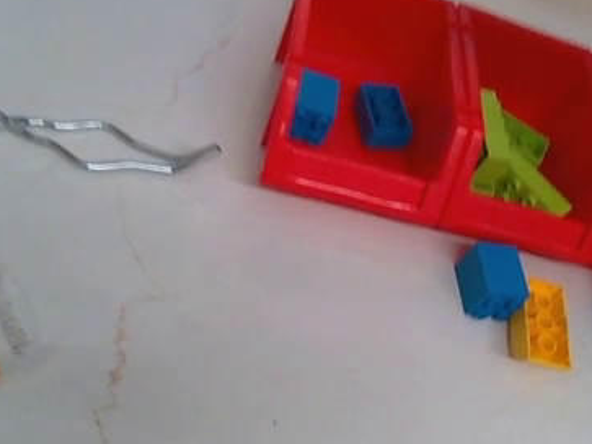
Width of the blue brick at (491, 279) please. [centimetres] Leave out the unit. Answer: 4.3
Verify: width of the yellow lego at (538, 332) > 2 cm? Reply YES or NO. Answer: YES.
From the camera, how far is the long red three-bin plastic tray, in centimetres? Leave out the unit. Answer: 49.6
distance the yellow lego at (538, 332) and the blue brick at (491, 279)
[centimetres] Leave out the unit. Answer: 4.6
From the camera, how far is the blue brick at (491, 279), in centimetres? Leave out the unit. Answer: 41.0
